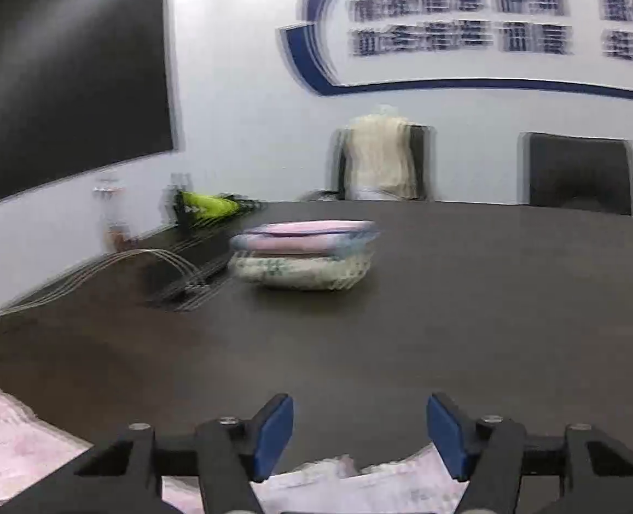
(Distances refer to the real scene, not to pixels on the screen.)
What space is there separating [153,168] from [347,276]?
7.684ft

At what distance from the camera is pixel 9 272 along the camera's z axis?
1654mm

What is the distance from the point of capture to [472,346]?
0.39 meters

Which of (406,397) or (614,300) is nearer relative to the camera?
(406,397)

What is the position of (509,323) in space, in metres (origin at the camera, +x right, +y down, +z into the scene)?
(0.215, 0.072, 0.418)

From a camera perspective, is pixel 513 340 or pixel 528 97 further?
pixel 528 97

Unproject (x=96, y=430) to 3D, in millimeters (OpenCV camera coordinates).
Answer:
(-215, 155, 323)

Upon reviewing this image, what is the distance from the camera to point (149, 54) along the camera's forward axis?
234.2 cm

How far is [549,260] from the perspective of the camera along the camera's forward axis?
0.59 metres

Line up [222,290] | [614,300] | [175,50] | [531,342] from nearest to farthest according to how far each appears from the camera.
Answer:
[531,342] < [614,300] < [222,290] < [175,50]

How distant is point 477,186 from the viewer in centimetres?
244.5

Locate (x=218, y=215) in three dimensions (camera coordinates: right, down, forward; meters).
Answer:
(-0.264, -0.114, 1.075)

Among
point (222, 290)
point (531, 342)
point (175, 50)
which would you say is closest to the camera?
point (531, 342)

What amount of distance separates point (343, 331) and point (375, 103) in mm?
2436

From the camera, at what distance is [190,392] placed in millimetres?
371

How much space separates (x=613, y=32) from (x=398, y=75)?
145.5 cm

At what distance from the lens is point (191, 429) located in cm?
31.9

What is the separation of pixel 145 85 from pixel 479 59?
2.12m

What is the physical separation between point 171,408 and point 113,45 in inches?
99.87

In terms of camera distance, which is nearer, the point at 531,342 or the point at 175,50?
the point at 531,342

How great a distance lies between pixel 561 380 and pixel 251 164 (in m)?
3.06

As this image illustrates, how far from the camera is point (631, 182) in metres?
1.21

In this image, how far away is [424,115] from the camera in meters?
2.47
